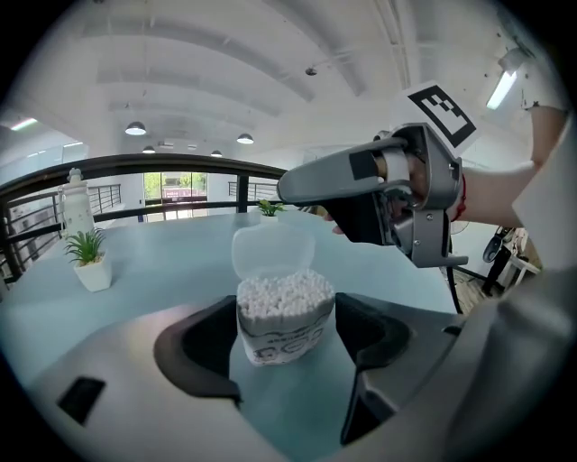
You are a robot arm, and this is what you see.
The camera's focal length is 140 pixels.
Tell me which of the container at pixel (x=283, y=310) and the upright lid at pixel (x=273, y=249) sits nearer to the lens. the container
How far back from the lens is the point at (x=279, y=138)? No need to be exact. Write numbers in words. four hundred thirteen centimetres
For this photo, is the point at (x=250, y=118) or the point at (x=329, y=294) closer to the camera? the point at (x=329, y=294)
Check whether the distance from the camera to the point at (x=269, y=215) exceeds 63 centimetres. Write 1 for yes and 0 for no. 0
The point at (x=183, y=127) and the point at (x=194, y=194): which is further from the camera? the point at (x=194, y=194)
